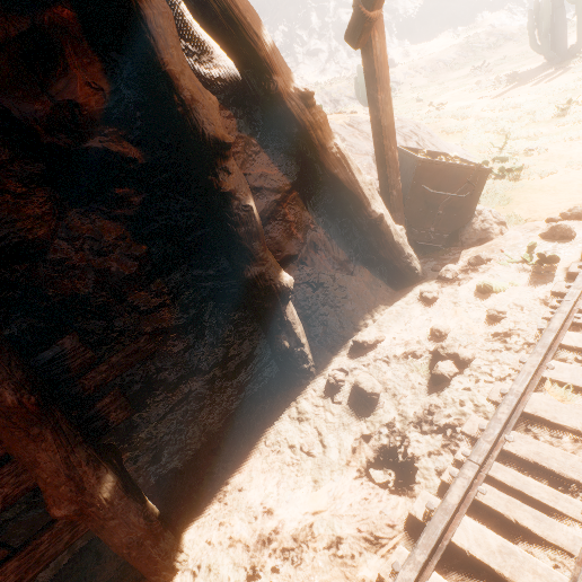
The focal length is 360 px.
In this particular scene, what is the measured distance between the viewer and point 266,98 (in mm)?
3072

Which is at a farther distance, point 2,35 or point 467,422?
point 467,422

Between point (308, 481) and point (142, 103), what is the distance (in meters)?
3.24

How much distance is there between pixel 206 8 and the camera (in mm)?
2616

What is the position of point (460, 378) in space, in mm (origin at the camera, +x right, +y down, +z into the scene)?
(1529, 792, 3261)

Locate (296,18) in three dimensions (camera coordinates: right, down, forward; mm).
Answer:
(625, -35745, 48050)

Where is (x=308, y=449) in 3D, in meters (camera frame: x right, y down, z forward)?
(0.16, 1.46, 3.30)

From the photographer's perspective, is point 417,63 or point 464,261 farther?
point 417,63

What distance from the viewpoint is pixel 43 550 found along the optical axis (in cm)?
231

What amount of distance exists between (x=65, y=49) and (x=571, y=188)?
25.7 feet

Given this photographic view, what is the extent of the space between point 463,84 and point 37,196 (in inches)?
1078

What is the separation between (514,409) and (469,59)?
3498cm

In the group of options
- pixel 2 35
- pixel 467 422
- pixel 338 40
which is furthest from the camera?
pixel 338 40

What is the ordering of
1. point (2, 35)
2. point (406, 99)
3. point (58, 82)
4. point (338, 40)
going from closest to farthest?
point (2, 35) → point (58, 82) → point (406, 99) → point (338, 40)

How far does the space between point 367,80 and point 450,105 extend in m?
16.1

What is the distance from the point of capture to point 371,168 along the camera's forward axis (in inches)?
272

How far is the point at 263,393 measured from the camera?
3843 mm

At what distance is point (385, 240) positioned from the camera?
4252mm

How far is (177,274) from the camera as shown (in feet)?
10.4

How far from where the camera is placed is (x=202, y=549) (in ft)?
9.03

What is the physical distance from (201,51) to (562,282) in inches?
164

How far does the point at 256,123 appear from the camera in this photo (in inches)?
130
